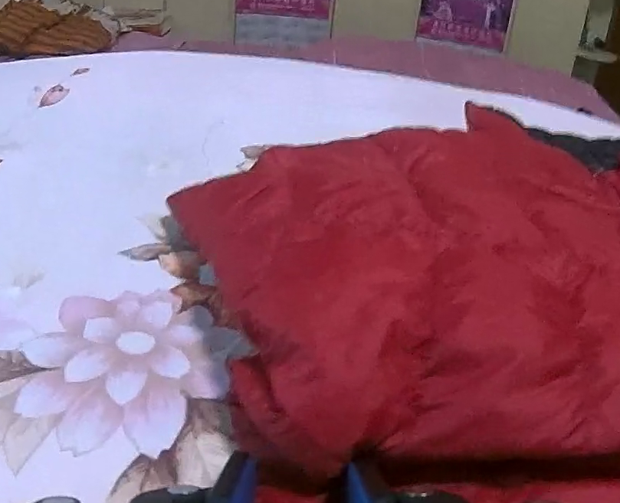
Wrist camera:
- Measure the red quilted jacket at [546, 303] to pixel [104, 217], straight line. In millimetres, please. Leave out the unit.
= 207
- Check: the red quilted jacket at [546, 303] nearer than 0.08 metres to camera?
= Nope.
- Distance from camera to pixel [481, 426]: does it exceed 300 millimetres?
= Nope.
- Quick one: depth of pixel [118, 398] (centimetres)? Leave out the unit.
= 17.6
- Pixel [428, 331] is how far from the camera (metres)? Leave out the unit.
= 0.155
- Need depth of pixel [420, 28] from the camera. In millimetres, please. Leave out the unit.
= 2267
